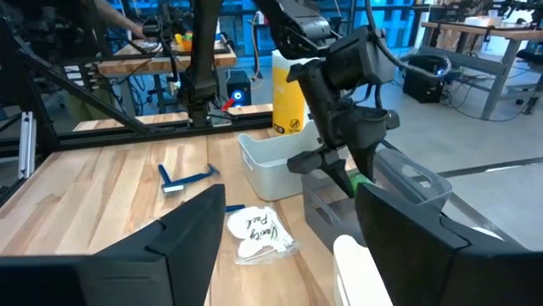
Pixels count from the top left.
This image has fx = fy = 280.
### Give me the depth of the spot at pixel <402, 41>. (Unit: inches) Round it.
196 in

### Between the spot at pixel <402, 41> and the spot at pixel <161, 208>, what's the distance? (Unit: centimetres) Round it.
559 cm

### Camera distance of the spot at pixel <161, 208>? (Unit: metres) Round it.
0.49 m

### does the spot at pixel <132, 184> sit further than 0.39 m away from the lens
Yes

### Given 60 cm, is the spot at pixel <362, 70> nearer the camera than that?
Yes

